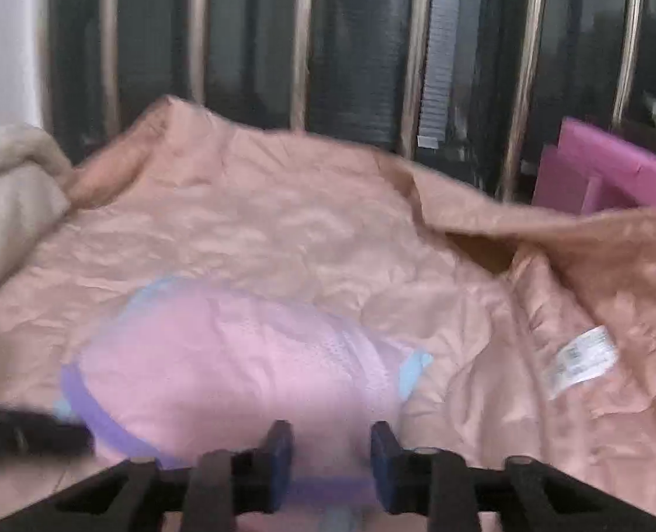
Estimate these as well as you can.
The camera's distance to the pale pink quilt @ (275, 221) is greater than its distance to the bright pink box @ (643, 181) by 11 centimeters.
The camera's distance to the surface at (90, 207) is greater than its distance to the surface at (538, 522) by 37 centimeters.
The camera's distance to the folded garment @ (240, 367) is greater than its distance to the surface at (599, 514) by 12 centimeters.
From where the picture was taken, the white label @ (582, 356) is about 18 centimeters away.
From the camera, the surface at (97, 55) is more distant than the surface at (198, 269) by 25 centimeters.
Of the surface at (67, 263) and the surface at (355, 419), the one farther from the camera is the surface at (67, 263).
